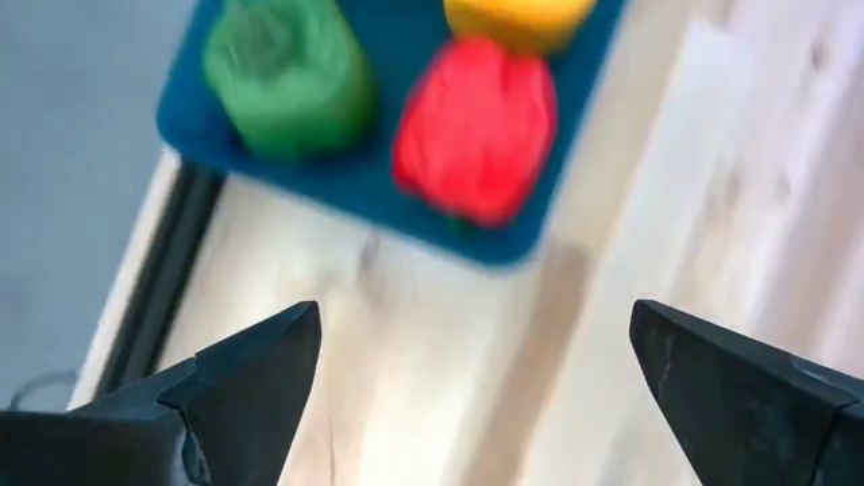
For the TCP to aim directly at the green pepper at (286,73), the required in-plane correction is 0.073 m to the left and 0.062 m up.
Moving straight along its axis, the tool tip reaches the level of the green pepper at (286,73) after 0.099 m.
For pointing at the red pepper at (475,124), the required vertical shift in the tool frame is up.
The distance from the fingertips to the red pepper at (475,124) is 0.103 m.
